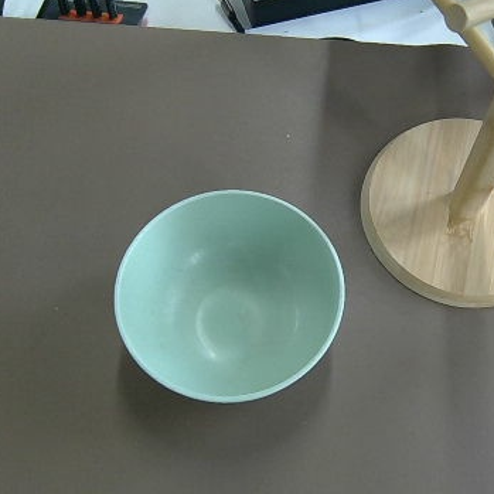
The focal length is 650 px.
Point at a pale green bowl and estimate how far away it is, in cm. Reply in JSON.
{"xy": [231, 286], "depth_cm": 43.1}
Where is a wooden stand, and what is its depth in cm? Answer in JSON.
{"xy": [463, 205], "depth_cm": 44.6}
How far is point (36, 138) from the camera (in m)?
0.48
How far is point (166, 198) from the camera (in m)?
0.47
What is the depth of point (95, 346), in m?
0.42
